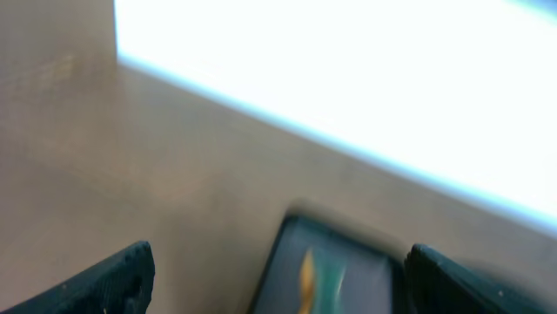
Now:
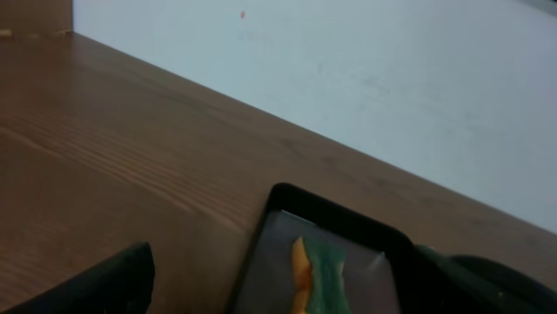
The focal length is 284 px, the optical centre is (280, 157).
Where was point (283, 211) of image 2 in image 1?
[297, 225]
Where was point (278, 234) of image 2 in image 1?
[291, 247]
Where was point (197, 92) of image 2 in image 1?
[225, 105]
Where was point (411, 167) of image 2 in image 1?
[426, 170]
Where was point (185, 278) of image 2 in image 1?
[217, 288]
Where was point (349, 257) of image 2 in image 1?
[352, 267]
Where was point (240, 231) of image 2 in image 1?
[260, 246]
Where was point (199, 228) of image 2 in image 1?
[228, 245]
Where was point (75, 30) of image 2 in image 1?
[117, 50]
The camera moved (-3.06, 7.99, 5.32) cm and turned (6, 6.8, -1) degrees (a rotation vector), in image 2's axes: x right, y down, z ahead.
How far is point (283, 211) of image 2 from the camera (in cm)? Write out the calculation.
Same point in image 1: (297, 225)
Lens distortion: small
With the camera's turn undone = (297, 225) rotated by (-6, -6.8, 1) degrees = (262, 257)
Disparity in y = 257 - 211 = 46 px
Pixels from centre = 257 - 157 = 100 px
Depth = (focal length * move down - pixels from centre * move ahead) / disparity = (284 * 7.99 - 100 * 5.32) / 46 = (2269.16 - 532) / 46 = 1737.16 / 46 = 37.8 cm
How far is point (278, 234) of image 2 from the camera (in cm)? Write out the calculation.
Same point in image 1: (291, 247)
Lens distortion: small
With the camera's turn undone = (291, 247) rotated by (-6, -6.8, 1) degrees = (255, 281)
Disparity in y = 281 - 234 = 47 px
Pixels from centre = 281 - 157 = 124 px
Depth = (focal length * move down - pixels from centre * move ahead) / disparity = (284 * 7.99 - 124 * 5.32) / 47 = (2269.16 - 659.68) / 47 = 1609.48 / 47 = 34.2 cm
